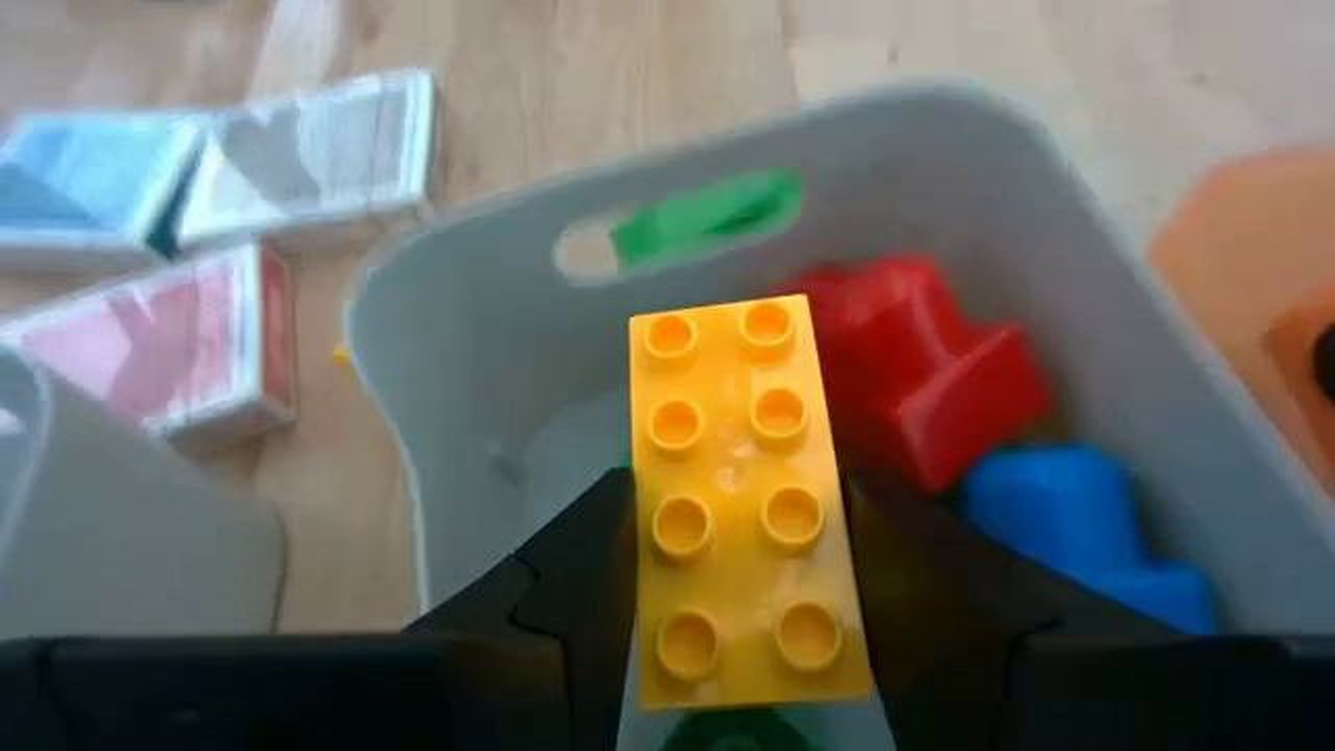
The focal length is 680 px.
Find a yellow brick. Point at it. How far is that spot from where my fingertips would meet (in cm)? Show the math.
Where the fingertips would meet: at (736, 496), depth ≈ 10.9 cm
Yellow brick: at (747, 614), depth ≈ 9.2 cm
Ahead = object depth − fingertip depth = 9.2 − 10.9 = -1.7 cm
Right of the fingertips ≈ 0.0 cm
Down from the fingertips ≈ 1.3 cm
Total distance = √(ahead² + right² + down²) = √((-1.7)² + 0.0² + 1.3²) = 2.1 cm
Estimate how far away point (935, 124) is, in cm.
13.7
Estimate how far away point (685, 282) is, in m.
0.17
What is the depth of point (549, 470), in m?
0.19
